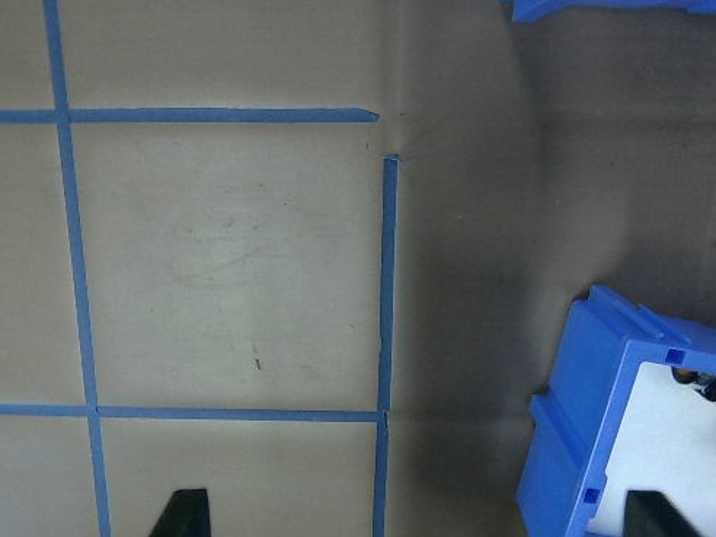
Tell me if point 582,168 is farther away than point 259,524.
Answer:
No.
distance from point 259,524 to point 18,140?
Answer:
36.6 cm.
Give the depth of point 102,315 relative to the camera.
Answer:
53.1 cm.
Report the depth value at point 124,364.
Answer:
54.1 cm.
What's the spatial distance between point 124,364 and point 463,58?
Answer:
35.2 cm.
